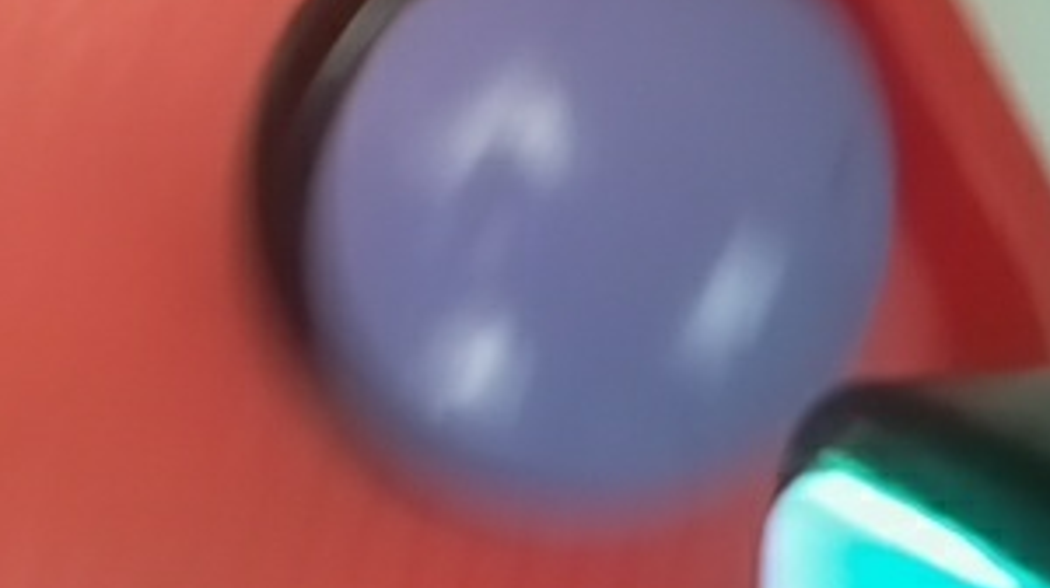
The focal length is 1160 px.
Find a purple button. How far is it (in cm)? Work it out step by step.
Position in the image: (596, 173)
Edge pixels: (299, 174), (888, 228)
Size in the image = sqrt((888 - 299)^2 + (228 - 174)^2) = 591 px
Real size ≈ 7.2 cm
Distance = focal length * real size / size in the image = 1160 * 7.2 / 591 = 14.1 cm
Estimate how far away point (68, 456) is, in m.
0.168
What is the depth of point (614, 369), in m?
0.136
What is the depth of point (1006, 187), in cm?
16.1
